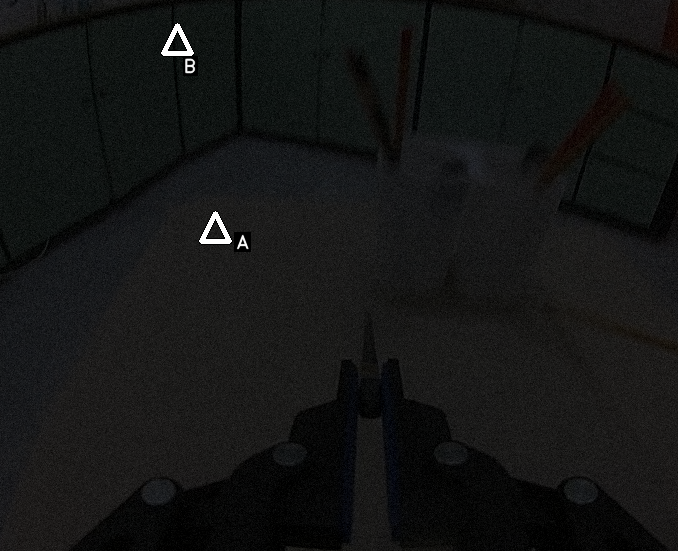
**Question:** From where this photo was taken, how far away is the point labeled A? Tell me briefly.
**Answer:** Somewhere near 0.45 m.

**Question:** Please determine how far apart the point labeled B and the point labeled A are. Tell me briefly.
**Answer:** My estimate is 1.48 m.

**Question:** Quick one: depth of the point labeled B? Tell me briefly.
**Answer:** I'd estimate 1.47 m.

